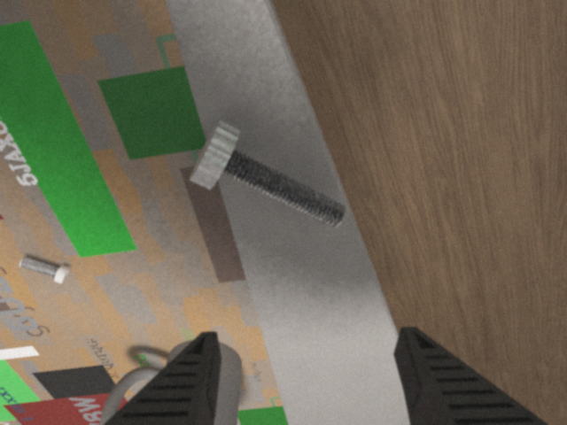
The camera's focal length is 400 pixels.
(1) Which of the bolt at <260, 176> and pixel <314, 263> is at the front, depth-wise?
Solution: the bolt at <260, 176>
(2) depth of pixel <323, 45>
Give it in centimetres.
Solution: approx. 95.7 centimetres
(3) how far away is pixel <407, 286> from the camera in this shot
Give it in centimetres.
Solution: approx. 141.2 centimetres
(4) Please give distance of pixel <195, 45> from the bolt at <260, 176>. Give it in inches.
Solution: approx. 3.0 inches
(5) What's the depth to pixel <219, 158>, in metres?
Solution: approx. 0.204 metres
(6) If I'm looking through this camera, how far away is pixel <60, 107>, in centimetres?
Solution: approx. 22.5 centimetres
